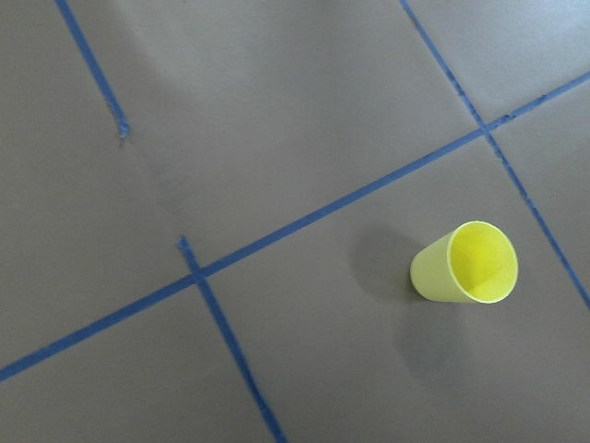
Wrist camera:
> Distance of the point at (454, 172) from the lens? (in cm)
about 51.7 cm
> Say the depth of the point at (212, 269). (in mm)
about 407 mm
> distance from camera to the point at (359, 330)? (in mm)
about 433 mm
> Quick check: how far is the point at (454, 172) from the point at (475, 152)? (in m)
about 0.045 m
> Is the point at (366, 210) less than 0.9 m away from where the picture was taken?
yes
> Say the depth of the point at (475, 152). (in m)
about 0.534 m
